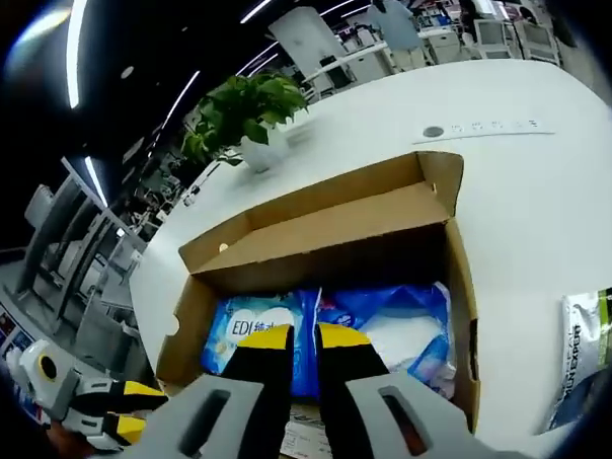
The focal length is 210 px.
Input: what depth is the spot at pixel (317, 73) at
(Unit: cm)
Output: 288.9 centimetres
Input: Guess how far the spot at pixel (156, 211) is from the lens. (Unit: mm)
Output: 4607 millimetres
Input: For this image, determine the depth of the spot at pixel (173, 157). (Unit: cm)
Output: 503.8 centimetres
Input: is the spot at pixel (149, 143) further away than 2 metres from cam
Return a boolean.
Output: true
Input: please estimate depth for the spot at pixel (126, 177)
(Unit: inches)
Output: 167.2 inches
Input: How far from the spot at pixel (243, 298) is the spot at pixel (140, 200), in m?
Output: 6.204 metres
